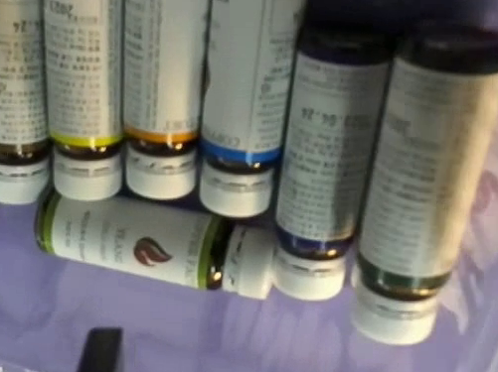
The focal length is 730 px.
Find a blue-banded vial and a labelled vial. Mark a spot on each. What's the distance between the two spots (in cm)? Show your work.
Blue-banded vial: pixel (343, 55), depth ~ 18.5 cm
Labelled vial: pixel (453, 60), depth ~ 17.0 cm
Gap across the image ~ 2.3 cm
Depth gap = 18.5 - 17.0 = 1.5 cm
Distance = sqrt(gap across the image**2 + depth gap**2) = sqrt(2.3**2 + 1.5**2) = 2.7 cm
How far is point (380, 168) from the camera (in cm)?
19.3
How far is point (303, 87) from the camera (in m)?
0.193
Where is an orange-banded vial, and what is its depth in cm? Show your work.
Location: (170, 35)
Opposite edges: (124, 55), (203, 57)
Size in the image = sqrt((203 - 124)**2 + (57 - 55)**2) = 79 px
Physical size ~ 2.2 cm
Depth = focal length * physical size / size in the image = 730 * 2.2 / 79 = 20.3 cm
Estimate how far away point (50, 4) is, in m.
0.198
